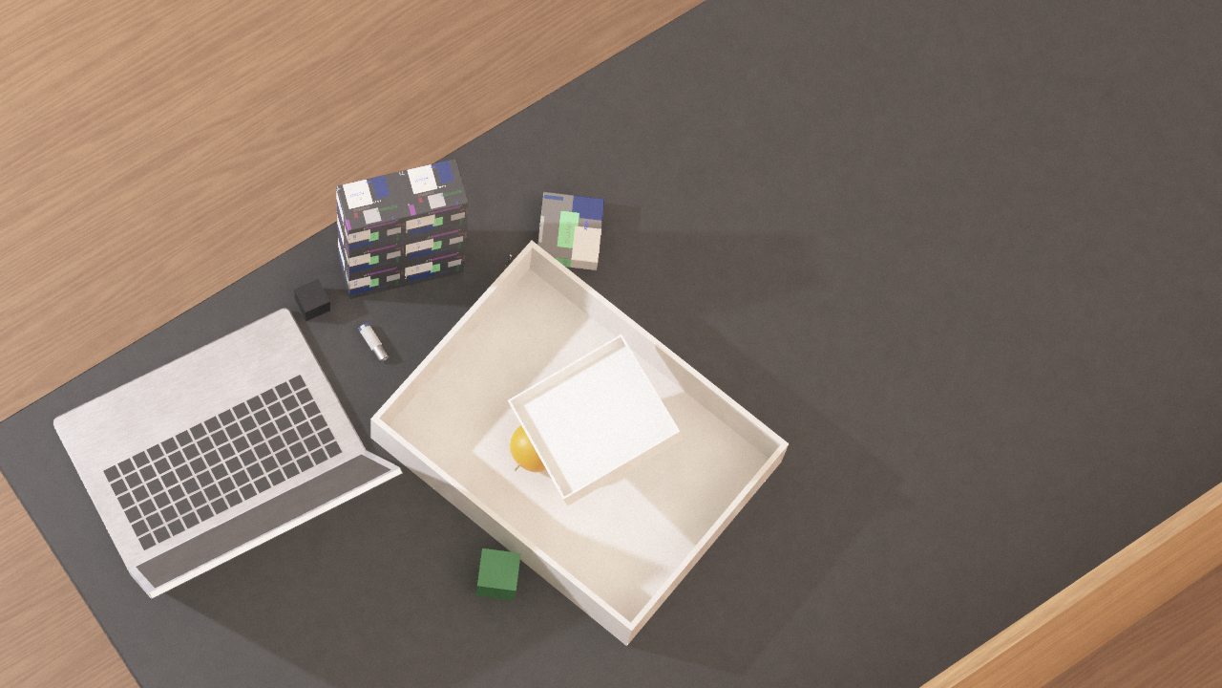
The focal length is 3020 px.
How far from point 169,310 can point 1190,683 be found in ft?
5.155

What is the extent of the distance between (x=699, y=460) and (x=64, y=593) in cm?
107.4

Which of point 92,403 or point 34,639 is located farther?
point 34,639

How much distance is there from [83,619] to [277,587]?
0.750 m

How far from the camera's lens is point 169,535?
3.589m

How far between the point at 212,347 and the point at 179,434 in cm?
11.7

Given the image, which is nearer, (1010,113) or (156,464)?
(156,464)

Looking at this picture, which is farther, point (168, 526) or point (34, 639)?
point (34, 639)

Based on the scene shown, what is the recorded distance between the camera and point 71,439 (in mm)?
3621

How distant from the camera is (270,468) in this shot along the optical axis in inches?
142.74

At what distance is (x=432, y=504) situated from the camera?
3.639m

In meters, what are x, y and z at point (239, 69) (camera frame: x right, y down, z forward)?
(-0.559, -0.413, 4.544)

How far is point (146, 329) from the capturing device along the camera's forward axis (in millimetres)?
4398

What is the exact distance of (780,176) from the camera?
3813 mm

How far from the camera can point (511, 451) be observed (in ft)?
11.904

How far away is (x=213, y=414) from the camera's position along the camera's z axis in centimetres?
364.4

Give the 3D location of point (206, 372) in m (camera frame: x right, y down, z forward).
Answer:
(-0.490, 0.034, 3.661)
